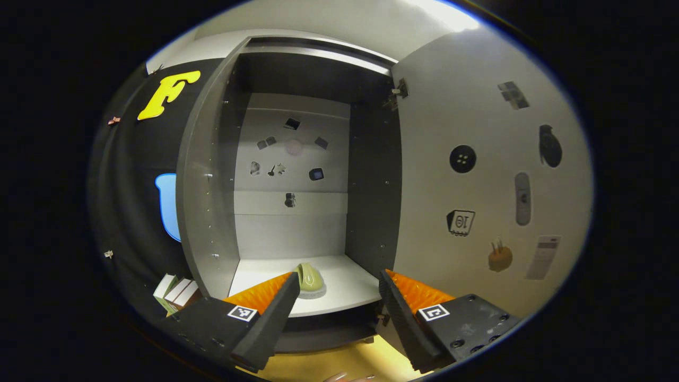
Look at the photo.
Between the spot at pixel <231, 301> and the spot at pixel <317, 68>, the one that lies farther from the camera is the spot at pixel <317, 68>.
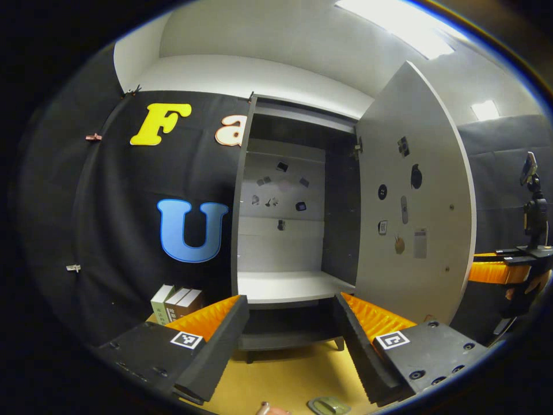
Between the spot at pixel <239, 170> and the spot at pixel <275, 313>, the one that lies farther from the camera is the spot at pixel <275, 313>.
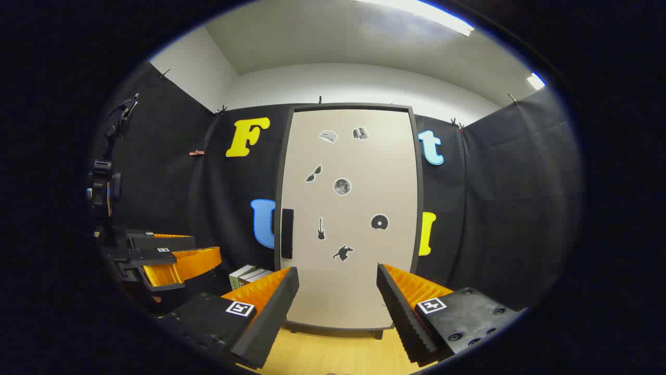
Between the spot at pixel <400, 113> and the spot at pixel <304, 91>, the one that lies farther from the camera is the spot at pixel <304, 91>.
